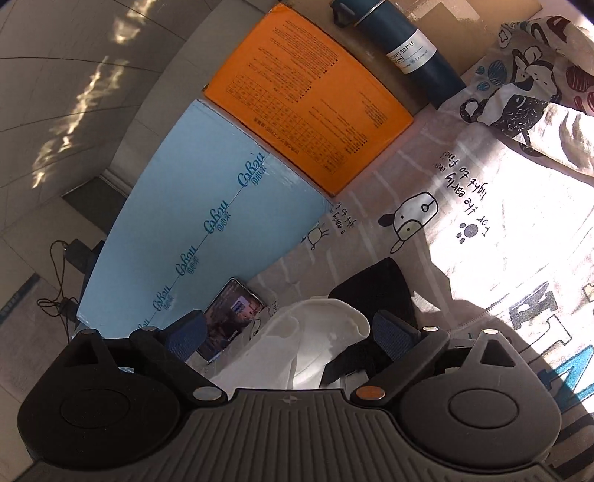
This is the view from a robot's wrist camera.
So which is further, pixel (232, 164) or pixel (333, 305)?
pixel (232, 164)
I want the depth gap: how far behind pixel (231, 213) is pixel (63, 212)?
2.236 m
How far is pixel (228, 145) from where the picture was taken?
0.373 m
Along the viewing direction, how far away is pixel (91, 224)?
2.939 m
